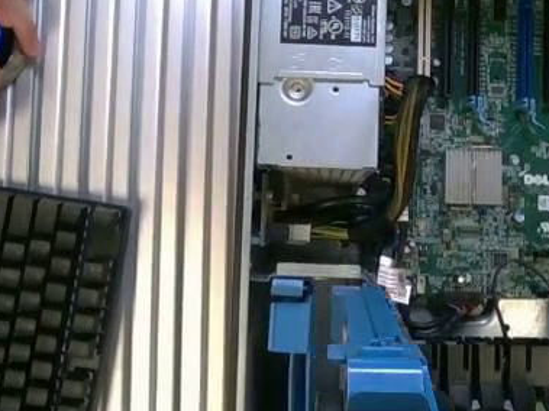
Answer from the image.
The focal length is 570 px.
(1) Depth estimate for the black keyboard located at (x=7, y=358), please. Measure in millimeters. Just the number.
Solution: 440
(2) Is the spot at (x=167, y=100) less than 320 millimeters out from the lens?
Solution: No.
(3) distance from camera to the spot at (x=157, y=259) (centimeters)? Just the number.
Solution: 47
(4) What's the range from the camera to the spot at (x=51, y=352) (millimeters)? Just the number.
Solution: 435
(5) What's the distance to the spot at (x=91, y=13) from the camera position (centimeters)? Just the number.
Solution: 48
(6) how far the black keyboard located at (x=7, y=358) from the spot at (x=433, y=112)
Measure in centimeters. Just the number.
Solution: 37
